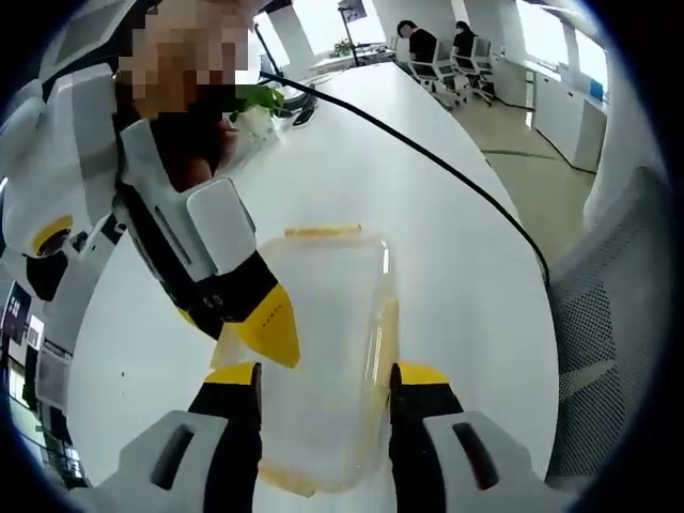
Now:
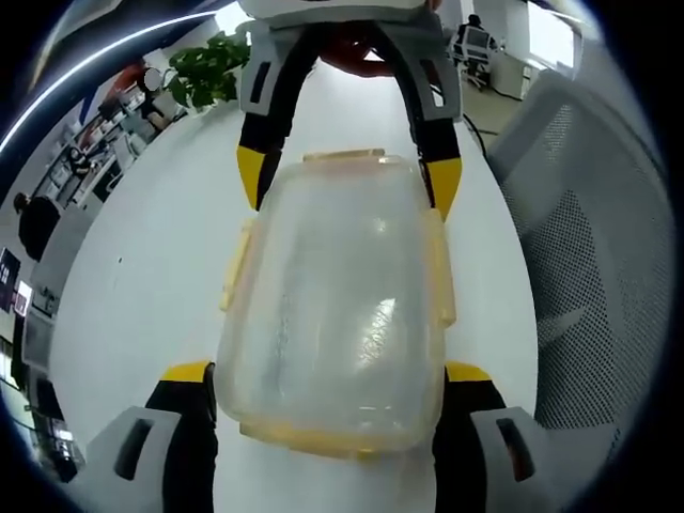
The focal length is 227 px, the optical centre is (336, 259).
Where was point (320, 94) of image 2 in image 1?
[325, 157]
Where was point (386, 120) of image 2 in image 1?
[419, 220]
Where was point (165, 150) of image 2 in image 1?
hidden
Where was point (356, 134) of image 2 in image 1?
[380, 256]
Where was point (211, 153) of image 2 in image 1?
hidden
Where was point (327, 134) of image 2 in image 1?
[340, 252]
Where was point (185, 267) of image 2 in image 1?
hidden
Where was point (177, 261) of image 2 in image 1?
hidden
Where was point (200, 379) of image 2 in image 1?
on the gripper
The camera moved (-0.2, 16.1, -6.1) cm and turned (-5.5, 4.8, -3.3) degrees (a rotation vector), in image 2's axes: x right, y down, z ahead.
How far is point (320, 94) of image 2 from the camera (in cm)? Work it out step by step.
In image 1: (325, 157)
Lens distortion: too large to triangulate
Depth by eye ≈ 43.4 cm
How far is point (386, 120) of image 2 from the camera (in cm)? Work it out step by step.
In image 1: (419, 220)
Lens distortion: too large to triangulate
Depth by eye ≈ 31.1 cm
